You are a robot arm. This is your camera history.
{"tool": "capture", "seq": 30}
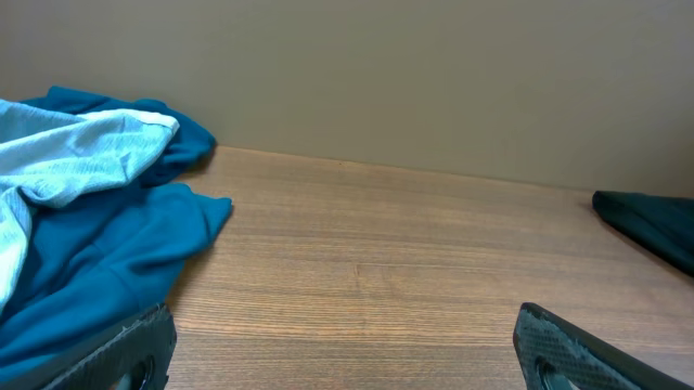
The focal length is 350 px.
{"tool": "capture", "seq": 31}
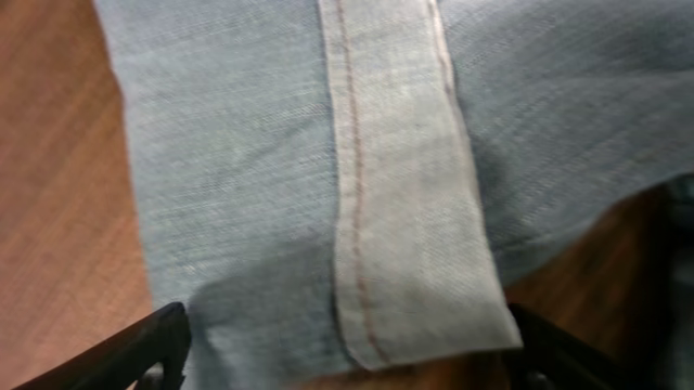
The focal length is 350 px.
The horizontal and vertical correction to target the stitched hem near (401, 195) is 0.6 inches right and 1.1 inches up.
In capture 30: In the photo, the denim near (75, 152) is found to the left of the gripper.
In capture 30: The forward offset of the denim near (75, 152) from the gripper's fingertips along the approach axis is 11.7 inches.
